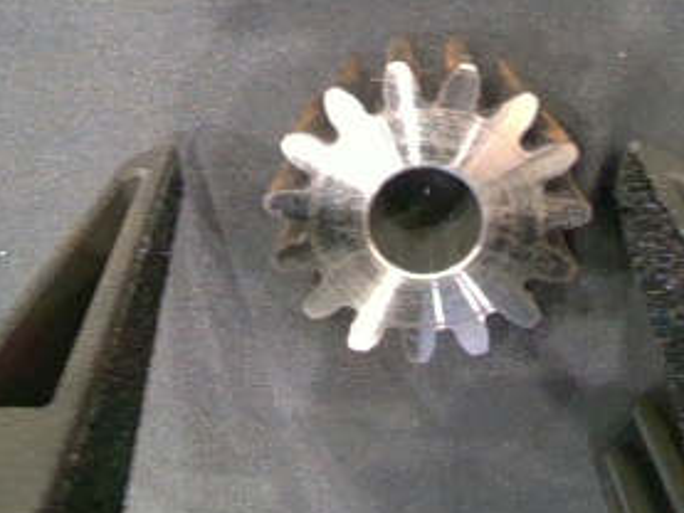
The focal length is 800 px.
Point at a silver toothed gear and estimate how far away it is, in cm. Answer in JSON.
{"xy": [425, 198], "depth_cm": 11.6}
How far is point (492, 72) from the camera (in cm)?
12.2
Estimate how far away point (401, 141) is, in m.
0.105
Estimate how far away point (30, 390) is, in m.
0.083
